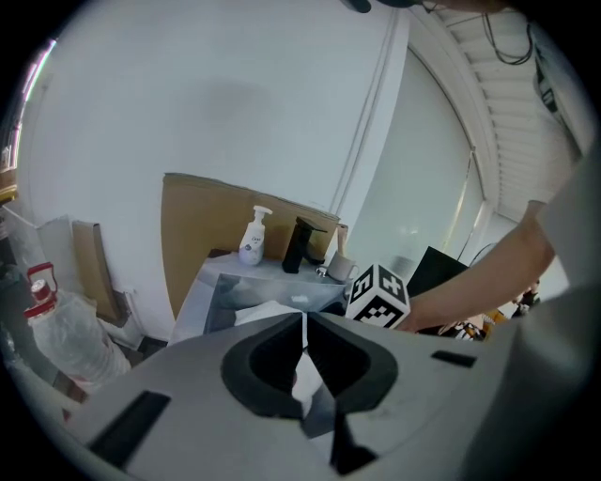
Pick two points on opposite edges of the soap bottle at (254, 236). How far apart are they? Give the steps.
Actual size: about 16.7 cm
Edge pixels: (247, 264), (262, 206)
Size in the image = sqrt((262 - 247)^2 + (264 - 206)^2) = 60 px
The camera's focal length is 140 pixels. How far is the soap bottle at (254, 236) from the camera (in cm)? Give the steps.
Depth = focal length * actual size / size in the image = 140 * 16.7 / 60 = 39.0 cm
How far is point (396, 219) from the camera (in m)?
0.936
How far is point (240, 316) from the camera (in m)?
0.359
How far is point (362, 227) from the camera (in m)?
0.874
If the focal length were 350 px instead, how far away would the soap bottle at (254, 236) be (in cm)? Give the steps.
Depth = focal length * actual size / size in the image = 350 * 16.7 / 60 = 97.4 cm
